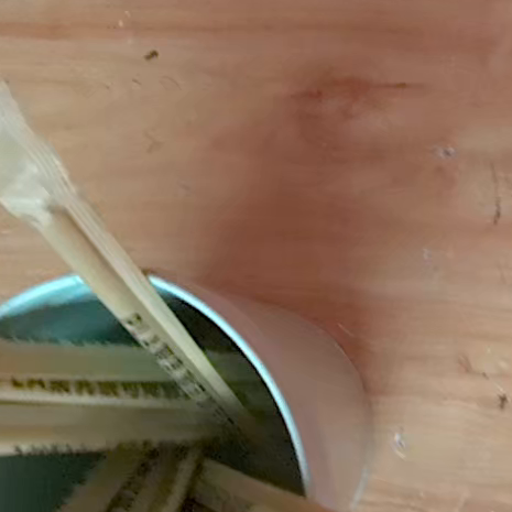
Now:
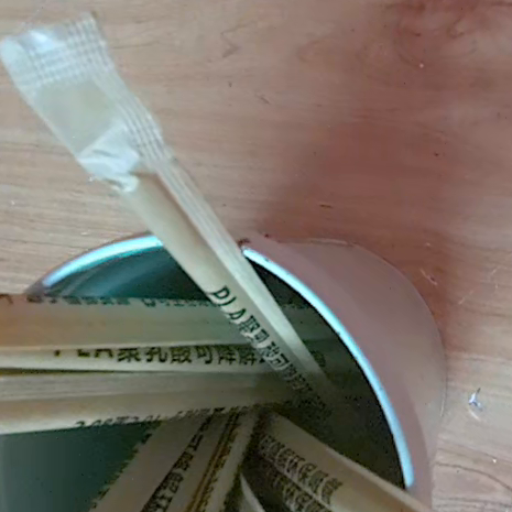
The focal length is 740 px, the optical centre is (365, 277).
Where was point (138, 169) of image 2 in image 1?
[50, 204]
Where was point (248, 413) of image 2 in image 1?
[182, 455]
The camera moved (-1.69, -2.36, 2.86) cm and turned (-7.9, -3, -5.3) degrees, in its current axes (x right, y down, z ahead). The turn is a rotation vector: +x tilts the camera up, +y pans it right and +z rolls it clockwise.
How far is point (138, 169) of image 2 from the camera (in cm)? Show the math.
Match in image 1: (50, 204)
Lens distortion: small, but non-square pixels can throw off triangulation
Depth ≈ 12.2 cm
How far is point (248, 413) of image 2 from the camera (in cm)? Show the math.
Match in image 1: (182, 455)
Lens distortion: small, but non-square pixels can throw off triangulation
Depth ≈ 20.4 cm
